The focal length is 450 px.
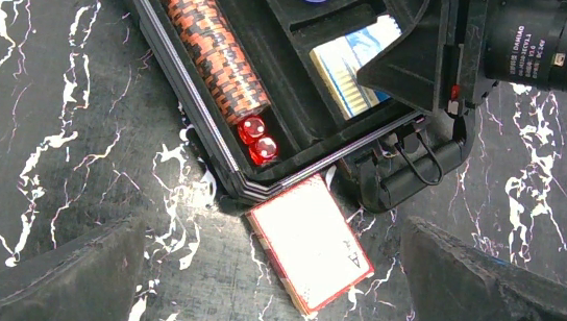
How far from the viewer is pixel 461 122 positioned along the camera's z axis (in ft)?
1.325

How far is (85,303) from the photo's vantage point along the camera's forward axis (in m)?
0.103

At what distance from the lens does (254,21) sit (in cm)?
38.4

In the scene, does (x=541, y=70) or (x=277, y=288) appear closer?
(x=541, y=70)

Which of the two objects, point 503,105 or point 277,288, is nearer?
point 277,288

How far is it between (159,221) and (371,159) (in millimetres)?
170

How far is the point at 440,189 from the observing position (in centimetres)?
41.8

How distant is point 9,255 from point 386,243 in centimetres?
29.0

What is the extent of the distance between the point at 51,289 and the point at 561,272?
0.482m

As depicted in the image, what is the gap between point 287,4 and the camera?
40.3 centimetres

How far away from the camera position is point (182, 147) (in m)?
0.356

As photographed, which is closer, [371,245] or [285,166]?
[285,166]

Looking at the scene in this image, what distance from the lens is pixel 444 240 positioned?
11.6 centimetres

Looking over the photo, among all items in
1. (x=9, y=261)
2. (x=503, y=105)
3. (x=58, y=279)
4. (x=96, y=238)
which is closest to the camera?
(x=58, y=279)

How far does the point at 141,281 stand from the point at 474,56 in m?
0.269

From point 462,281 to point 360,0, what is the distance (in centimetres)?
36.0

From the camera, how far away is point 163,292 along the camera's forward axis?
0.327 meters

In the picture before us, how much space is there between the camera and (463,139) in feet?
1.337

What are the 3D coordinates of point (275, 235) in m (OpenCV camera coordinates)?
(-0.006, 0.057, 0.341)

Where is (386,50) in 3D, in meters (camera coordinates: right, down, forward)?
(0.073, -0.078, 0.323)

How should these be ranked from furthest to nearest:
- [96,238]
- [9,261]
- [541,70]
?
[9,261], [541,70], [96,238]

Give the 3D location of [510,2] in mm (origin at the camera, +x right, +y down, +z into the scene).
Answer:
(130, -91, 260)

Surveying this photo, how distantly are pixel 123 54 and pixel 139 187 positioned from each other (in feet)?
0.352
